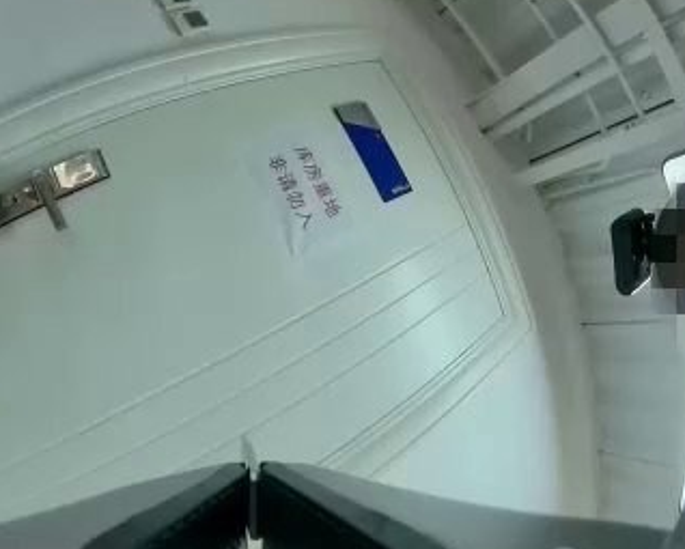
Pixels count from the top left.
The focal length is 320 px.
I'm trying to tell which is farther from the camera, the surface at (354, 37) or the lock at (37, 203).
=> The surface at (354, 37)
